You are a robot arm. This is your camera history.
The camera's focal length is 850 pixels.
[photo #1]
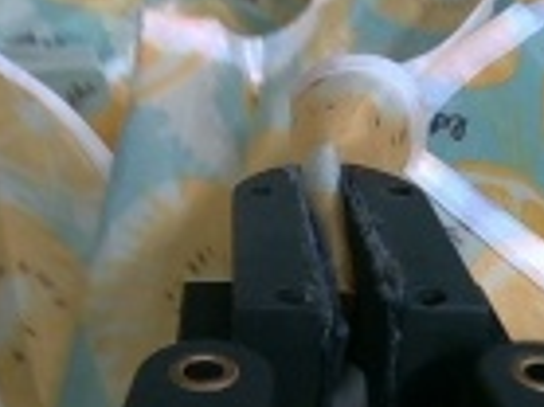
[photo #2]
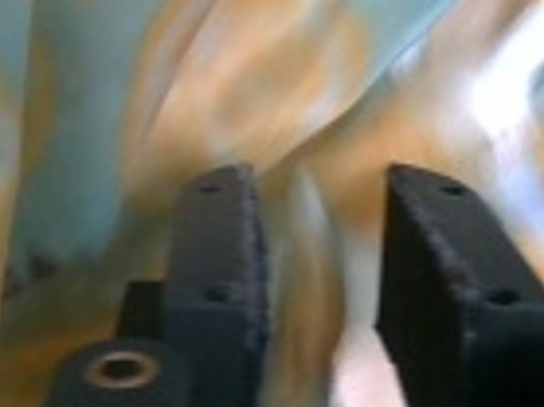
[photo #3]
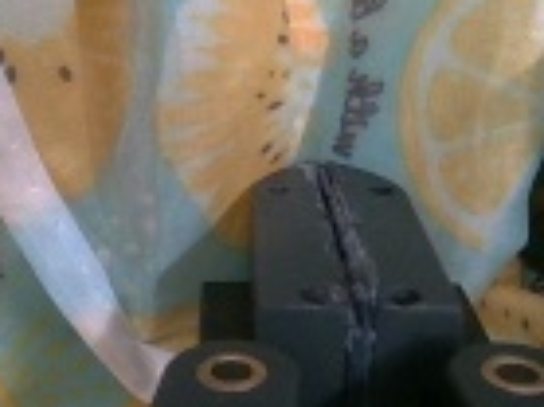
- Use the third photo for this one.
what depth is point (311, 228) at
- 8.9 cm
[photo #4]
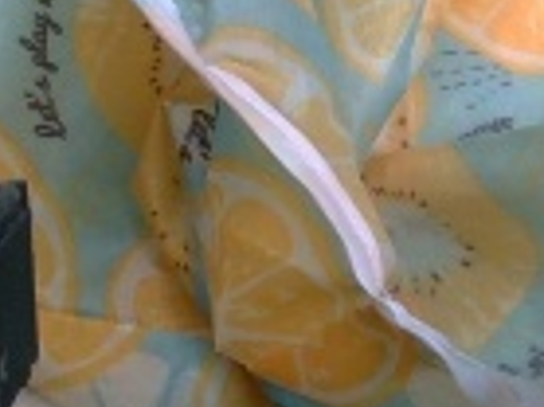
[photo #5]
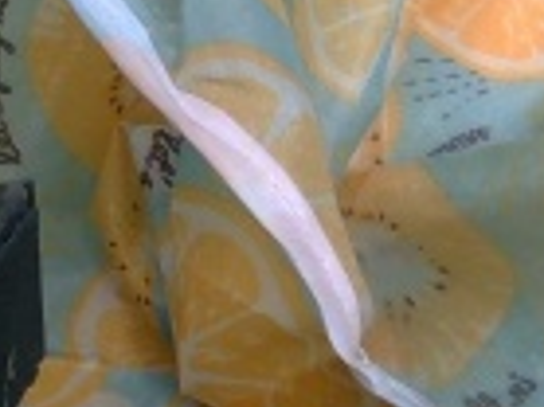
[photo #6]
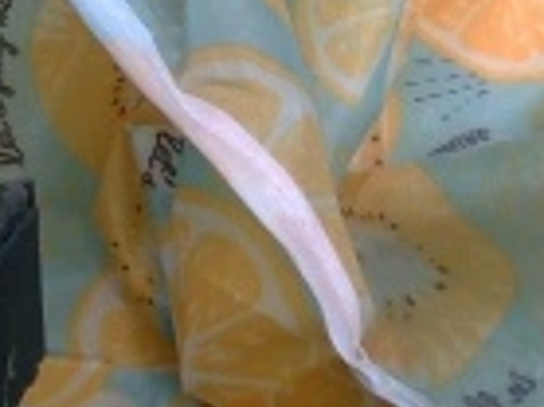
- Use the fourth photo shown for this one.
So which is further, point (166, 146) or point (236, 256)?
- Point (166, 146)
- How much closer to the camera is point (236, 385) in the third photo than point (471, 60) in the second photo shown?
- 9.1 cm
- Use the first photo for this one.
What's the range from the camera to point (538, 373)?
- 7.3 cm
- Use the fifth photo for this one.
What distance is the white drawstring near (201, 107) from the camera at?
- 10.8 cm
